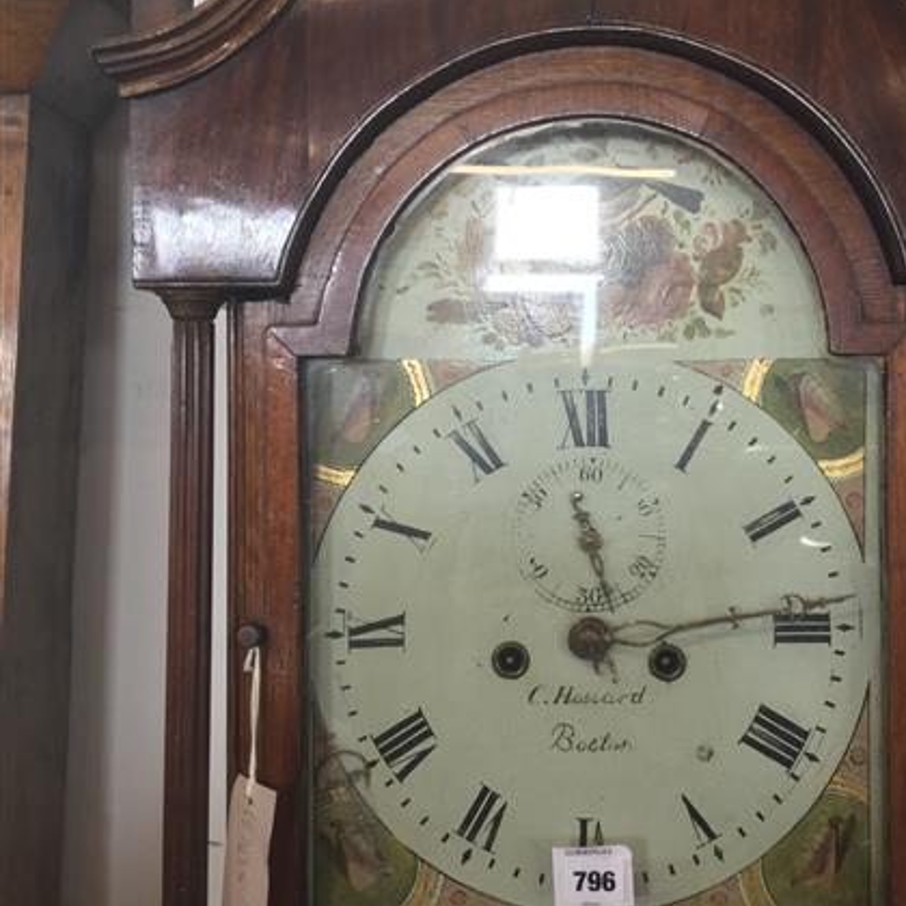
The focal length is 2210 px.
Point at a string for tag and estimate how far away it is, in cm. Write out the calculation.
Position in the image: (253, 732)
Opposite edges: (249, 803), (255, 646)
Size in pixels = sqrt((255 - 249)^2 + (803 - 646)^2) = 157 px
Physical size ≈ 8.0 cm
Distance from the camera = focal length * physical size / size in pixels = 2210 * 8.0 / 157 = 112.6 cm
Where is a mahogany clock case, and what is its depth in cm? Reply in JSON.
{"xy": [889, 266], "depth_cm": 112.8}
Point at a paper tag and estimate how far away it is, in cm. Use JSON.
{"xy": [249, 853], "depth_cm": 111.6}
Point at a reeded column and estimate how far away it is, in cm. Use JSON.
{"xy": [186, 667], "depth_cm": 113.0}
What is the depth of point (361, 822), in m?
1.140
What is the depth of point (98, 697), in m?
1.370
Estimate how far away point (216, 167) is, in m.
1.121
